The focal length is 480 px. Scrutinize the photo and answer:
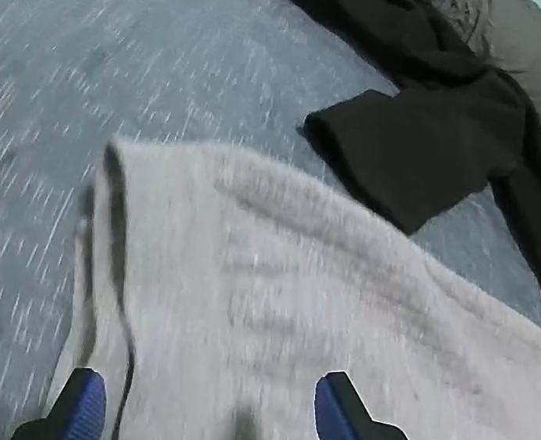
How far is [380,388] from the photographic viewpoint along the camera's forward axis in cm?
23.0

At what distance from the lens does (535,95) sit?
778 mm

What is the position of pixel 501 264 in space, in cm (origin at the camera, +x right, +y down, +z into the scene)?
(25.4, 4.5, 48.0)

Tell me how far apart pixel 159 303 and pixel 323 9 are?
1.405ft

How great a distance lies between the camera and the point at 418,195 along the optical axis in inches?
15.00

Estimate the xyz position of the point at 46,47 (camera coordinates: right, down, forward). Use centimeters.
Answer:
(-13.0, -10.6, 25.2)

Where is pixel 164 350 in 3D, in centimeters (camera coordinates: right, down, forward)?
(-3.7, 4.6, 16.2)

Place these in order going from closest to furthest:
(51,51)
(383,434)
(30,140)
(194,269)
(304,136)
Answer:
(383,434) → (194,269) → (30,140) → (51,51) → (304,136)

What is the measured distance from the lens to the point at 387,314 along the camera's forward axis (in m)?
0.266

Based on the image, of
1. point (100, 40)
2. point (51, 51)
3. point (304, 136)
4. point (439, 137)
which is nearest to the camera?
point (51, 51)

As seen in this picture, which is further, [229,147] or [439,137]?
[439,137]

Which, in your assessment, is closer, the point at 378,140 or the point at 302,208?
the point at 302,208

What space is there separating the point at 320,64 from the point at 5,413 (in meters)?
0.399

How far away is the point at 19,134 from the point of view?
210 mm

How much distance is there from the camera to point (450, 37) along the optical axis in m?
0.533

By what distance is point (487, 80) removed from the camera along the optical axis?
1.704 ft

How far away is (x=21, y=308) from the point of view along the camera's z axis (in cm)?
16.9

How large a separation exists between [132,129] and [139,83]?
4.2 centimetres

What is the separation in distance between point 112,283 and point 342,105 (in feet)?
0.830

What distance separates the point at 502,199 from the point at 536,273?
10.3cm

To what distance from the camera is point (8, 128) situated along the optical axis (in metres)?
0.208

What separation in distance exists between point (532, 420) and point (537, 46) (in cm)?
69.1
